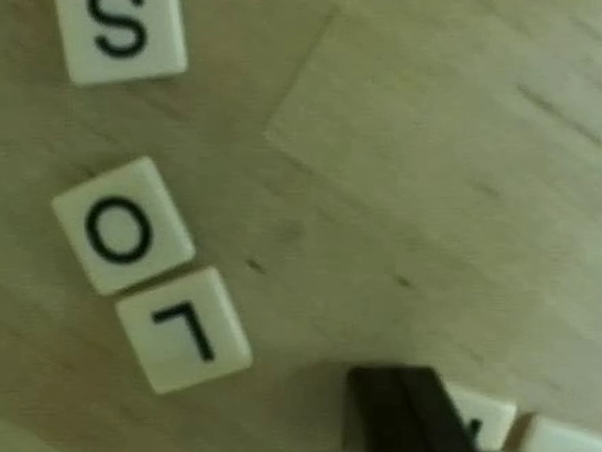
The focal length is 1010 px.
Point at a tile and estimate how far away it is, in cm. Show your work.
Position in the image: (120, 17)
Edges: (60, 25), (180, 8)
Size in pixels = sqrt((180 - 60)**2 + (25 - 8)**2) = 121 px
Real size ~ 1.9 cm
Distance from the camera = focal length * real size / size in pixels = 1010 * 1.9 / 121 = 15.9 cm
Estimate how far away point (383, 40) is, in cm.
15.4
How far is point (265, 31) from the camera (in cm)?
15.6
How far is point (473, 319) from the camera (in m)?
0.168
